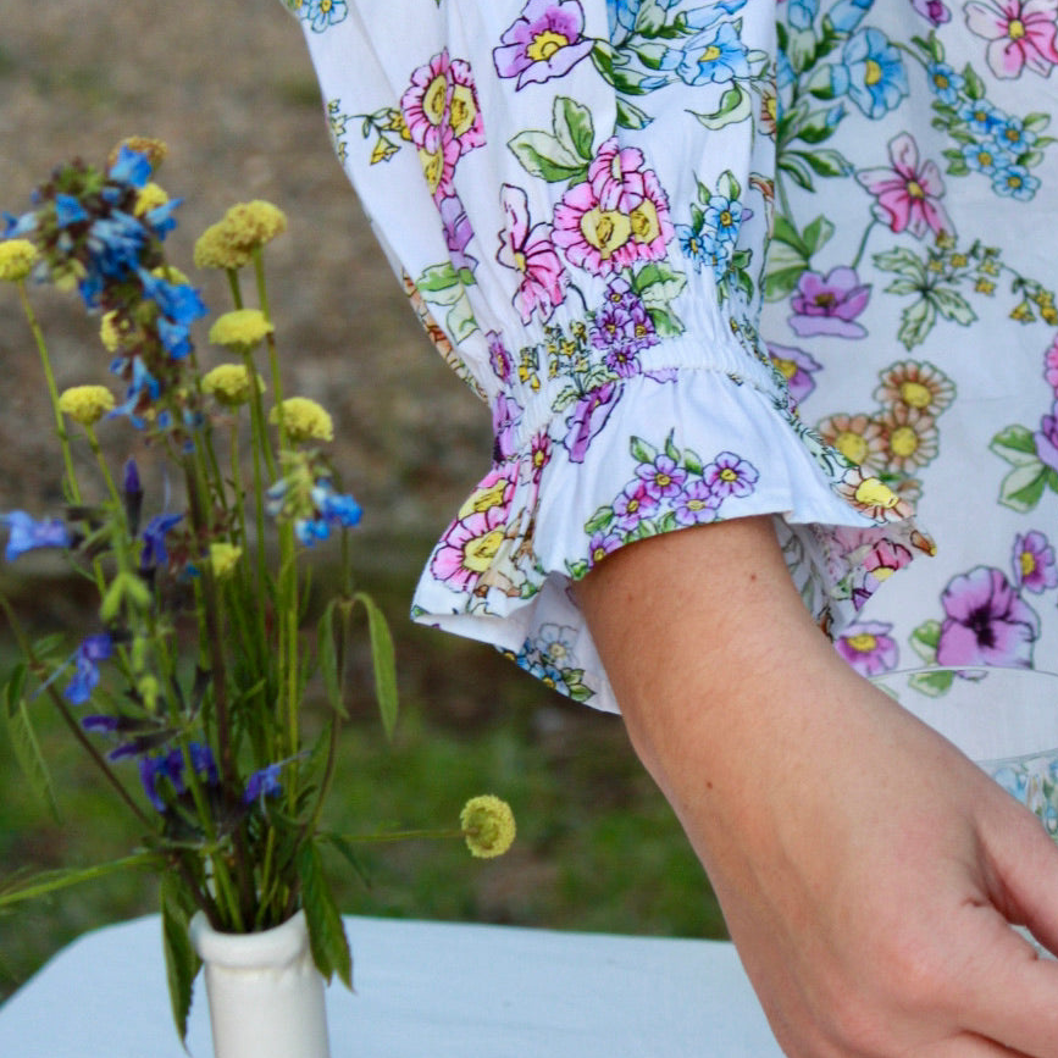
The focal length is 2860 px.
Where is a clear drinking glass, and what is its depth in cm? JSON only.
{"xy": [1032, 748], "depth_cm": 75.1}
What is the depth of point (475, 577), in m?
0.782
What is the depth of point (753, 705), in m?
0.708
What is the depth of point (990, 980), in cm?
65.4
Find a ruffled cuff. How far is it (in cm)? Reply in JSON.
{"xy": [647, 496], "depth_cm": 74.2}
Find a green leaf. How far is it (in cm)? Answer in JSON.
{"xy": [178, 951], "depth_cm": 72.7}
